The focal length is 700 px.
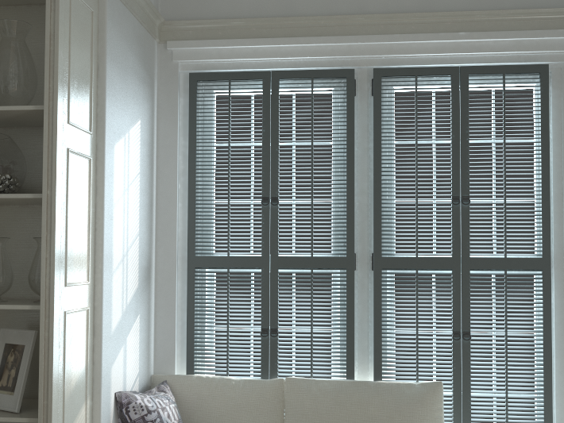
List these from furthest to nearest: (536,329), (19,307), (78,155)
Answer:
(536,329)
(78,155)
(19,307)

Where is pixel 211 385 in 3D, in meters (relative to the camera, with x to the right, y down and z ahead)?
(-0.35, 0.87, 3.51)

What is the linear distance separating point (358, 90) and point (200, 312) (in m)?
1.43

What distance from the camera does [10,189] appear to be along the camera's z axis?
8.95ft

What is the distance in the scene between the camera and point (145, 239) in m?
3.50

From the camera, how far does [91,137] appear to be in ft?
9.40

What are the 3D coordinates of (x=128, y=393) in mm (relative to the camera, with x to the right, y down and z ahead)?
(-682, 807, 3096)

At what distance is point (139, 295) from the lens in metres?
3.39

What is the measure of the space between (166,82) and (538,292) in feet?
7.22

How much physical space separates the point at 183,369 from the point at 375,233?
1.23 m

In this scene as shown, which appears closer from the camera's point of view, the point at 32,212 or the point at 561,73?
the point at 32,212

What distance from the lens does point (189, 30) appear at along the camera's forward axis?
3.74 metres

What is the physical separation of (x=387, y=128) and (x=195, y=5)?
47.6 inches

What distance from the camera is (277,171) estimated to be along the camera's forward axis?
11.9ft

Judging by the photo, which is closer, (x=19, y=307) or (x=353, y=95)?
(x=19, y=307)

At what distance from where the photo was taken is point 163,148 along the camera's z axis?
3.72 metres

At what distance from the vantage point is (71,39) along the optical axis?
2648 mm

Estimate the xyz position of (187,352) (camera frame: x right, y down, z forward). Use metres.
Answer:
(-0.49, 0.73, 3.61)

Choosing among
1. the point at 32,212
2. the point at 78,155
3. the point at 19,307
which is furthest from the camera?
the point at 32,212

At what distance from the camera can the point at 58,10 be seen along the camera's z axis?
2.55 meters

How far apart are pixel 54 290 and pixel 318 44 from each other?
75.3 inches

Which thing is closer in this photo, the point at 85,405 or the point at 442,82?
the point at 85,405

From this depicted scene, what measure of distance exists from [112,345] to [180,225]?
897 mm
